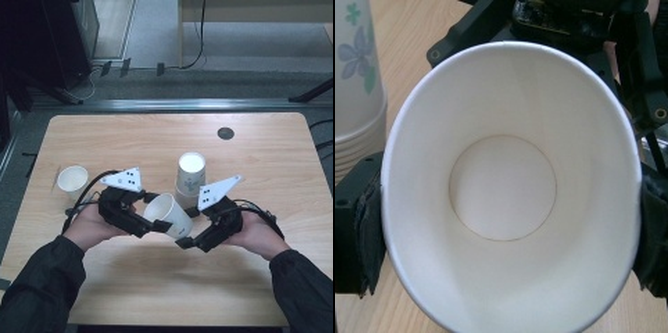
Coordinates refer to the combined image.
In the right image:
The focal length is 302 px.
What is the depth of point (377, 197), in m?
0.081
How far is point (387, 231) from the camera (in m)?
0.081
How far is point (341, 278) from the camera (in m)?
0.073
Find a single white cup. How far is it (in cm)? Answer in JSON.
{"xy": [505, 188], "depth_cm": 13.0}
